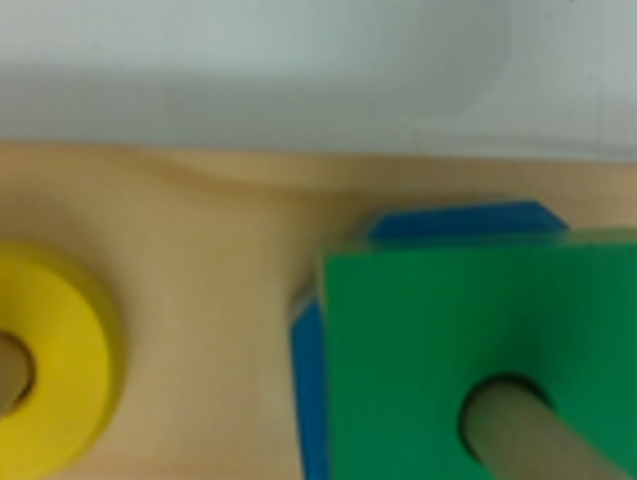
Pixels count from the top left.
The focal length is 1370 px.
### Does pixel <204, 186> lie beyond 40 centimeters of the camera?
Nope

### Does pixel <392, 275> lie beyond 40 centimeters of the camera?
Nope

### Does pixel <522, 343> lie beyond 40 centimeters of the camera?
Nope

